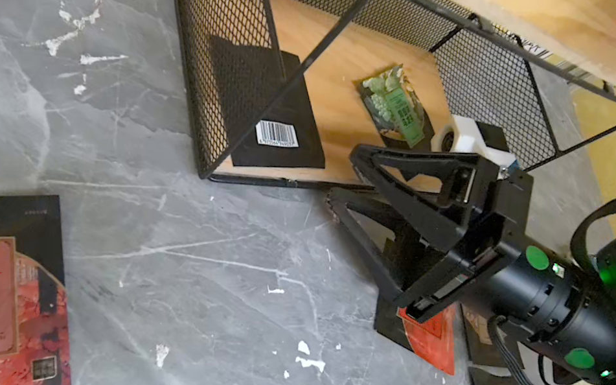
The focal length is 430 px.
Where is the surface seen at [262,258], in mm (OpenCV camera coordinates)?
(-31, 42, 283)

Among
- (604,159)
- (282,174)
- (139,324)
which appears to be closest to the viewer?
(139,324)

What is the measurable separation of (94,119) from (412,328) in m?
0.27

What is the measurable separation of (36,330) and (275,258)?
148mm

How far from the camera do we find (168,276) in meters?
0.24

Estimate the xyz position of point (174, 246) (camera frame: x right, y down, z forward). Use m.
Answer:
(-0.079, 0.030, 0.247)

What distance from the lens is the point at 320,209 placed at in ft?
1.09

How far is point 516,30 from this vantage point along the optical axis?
0.693ft

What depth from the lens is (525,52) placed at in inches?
9.04

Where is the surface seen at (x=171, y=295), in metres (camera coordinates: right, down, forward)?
(-0.078, 0.055, 0.235)

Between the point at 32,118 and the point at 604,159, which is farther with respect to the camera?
the point at 604,159

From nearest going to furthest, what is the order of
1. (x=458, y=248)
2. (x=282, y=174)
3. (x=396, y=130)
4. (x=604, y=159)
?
1. (x=458, y=248)
2. (x=282, y=174)
3. (x=396, y=130)
4. (x=604, y=159)

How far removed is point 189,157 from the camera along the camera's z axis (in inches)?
10.86

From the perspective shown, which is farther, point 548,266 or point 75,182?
point 548,266

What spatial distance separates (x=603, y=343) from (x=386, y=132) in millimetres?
209

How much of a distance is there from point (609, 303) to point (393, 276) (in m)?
0.11

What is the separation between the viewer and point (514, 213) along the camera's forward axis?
0.25 meters

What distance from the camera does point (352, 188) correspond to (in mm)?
333

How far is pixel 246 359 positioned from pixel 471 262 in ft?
0.45

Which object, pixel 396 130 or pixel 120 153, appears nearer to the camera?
pixel 120 153

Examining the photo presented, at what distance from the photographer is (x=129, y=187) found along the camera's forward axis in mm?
243

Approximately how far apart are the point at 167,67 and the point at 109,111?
56 mm

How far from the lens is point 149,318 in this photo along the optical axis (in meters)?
0.22
